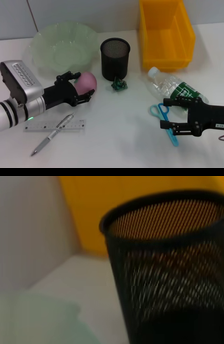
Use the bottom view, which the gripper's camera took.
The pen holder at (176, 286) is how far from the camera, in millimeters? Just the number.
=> 248
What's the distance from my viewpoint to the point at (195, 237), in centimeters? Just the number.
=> 23.1
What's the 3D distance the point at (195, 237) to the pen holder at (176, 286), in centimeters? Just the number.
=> 3.3
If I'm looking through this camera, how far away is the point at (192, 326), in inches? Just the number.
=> 10.2
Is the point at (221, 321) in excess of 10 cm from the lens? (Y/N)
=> Y
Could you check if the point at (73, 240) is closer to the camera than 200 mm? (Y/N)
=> N
